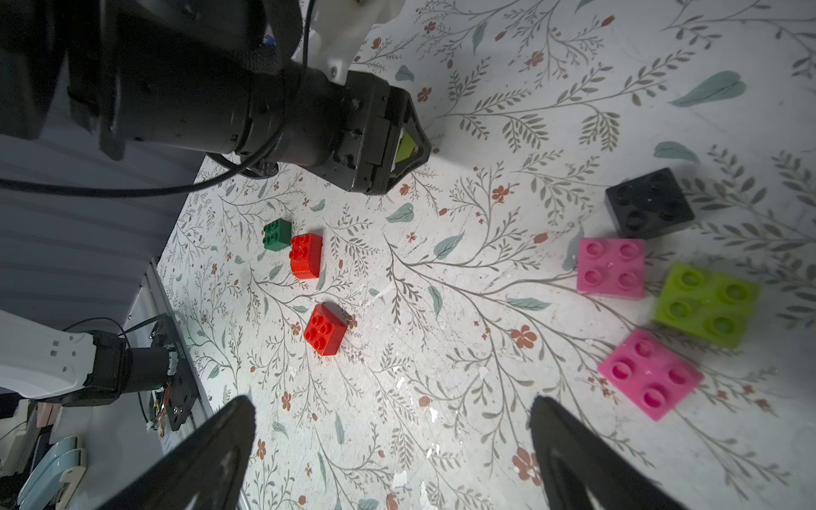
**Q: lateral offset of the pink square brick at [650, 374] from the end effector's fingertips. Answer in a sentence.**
I'd say 13.3 centimetres to the right.

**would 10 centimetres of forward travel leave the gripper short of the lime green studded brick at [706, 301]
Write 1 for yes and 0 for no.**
0

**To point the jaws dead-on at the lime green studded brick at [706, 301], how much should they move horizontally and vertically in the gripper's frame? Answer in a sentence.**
Move 15.6 centimetres to the right and 0.2 centimetres up.

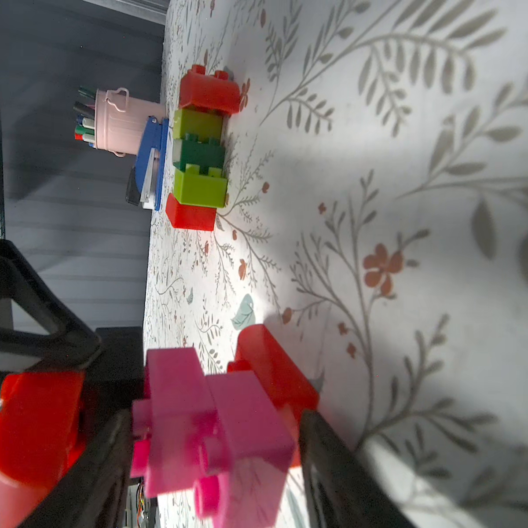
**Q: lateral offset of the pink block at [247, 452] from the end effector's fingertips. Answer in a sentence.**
I'd say 0.7 centimetres to the right.

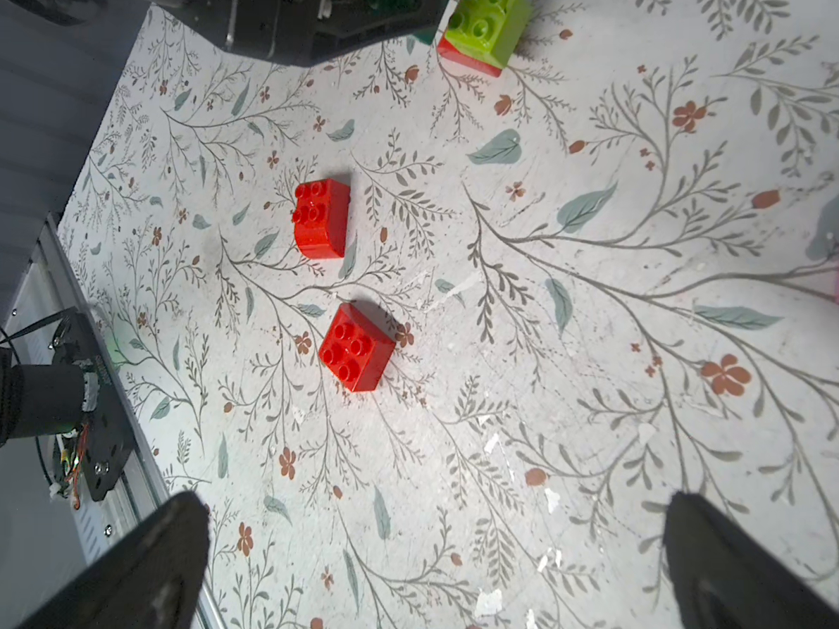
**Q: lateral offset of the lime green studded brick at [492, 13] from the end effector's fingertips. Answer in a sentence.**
I'd say 2.4 centimetres to the right.

